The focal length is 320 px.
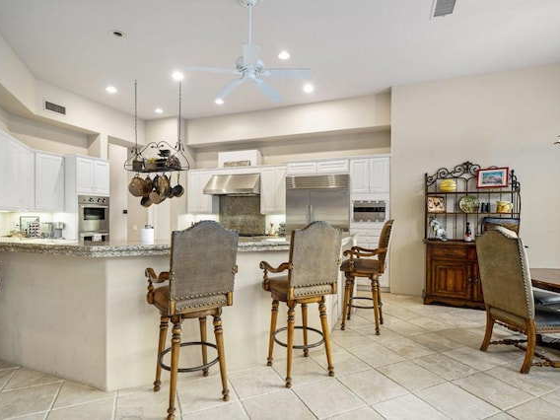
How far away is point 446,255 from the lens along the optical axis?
453 centimetres

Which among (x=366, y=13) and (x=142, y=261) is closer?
(x=142, y=261)

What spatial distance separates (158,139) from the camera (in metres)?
6.93

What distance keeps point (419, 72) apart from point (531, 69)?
1517mm

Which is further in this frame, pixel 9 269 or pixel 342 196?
pixel 342 196

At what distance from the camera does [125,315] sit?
228 cm

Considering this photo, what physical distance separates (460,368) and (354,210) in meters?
3.17

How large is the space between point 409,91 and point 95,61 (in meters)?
4.66

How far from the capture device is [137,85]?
5150 mm

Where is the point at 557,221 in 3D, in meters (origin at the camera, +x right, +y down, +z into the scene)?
(3.80, 0.16, 4.40)

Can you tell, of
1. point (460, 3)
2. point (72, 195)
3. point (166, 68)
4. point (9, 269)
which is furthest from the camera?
point (72, 195)

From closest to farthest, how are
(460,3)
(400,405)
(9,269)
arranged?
(400,405), (9,269), (460,3)

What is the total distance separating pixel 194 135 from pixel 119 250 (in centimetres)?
525

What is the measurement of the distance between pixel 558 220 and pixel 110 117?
24.9ft

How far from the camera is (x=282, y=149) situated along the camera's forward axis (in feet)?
22.0

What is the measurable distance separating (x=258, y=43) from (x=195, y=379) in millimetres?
3621

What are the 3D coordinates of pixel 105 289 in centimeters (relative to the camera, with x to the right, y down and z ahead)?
(-121, 55, 222)

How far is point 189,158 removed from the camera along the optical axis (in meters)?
7.24

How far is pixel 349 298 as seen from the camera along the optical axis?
12.1ft

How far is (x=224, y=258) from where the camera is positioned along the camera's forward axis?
2.04 m

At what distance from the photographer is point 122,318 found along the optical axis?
2.28m

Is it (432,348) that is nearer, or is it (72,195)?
(432,348)

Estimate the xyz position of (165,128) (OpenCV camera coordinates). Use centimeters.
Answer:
(-248, -175, 691)
